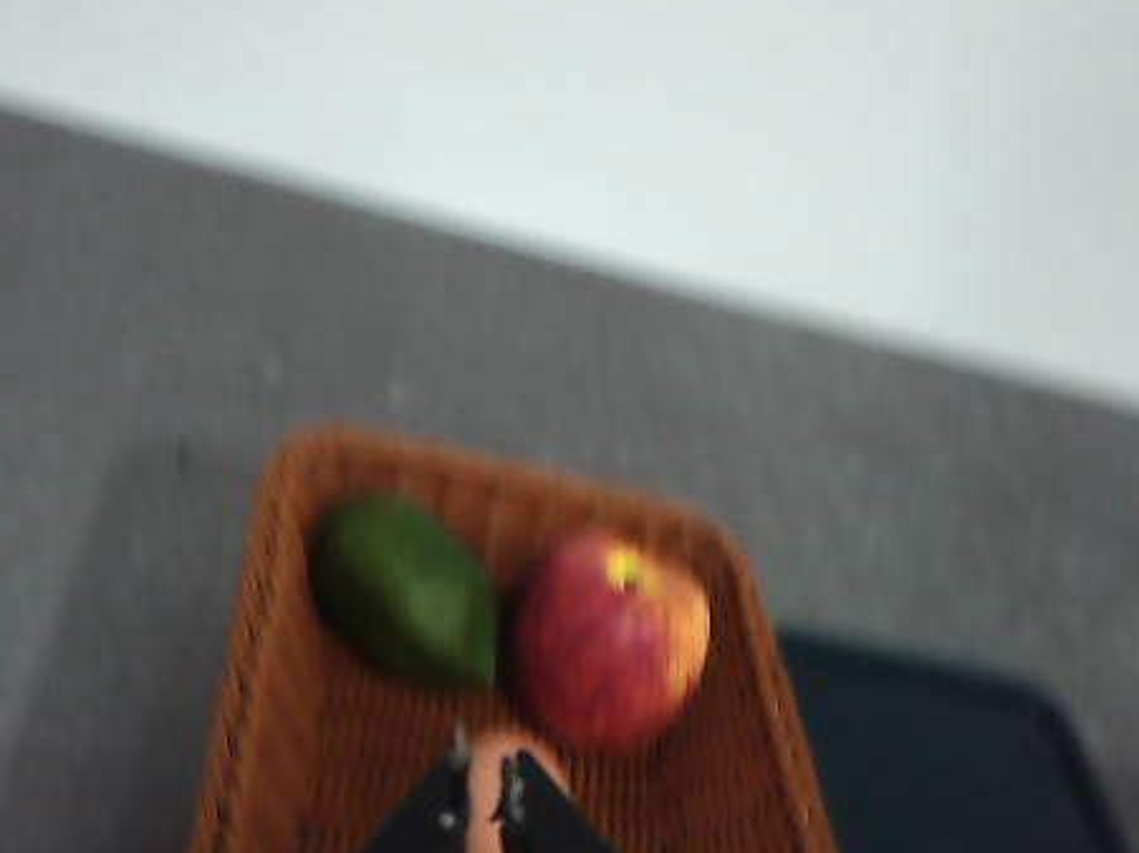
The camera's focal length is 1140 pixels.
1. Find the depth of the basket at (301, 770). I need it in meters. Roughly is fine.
0.38 meters
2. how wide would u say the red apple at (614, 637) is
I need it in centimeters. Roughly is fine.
7 centimeters
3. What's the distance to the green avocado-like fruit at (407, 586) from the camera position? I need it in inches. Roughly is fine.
16 inches
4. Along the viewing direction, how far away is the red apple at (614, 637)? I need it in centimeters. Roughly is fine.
39 centimeters
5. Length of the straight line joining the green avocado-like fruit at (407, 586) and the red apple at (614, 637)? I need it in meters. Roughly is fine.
0.07 meters
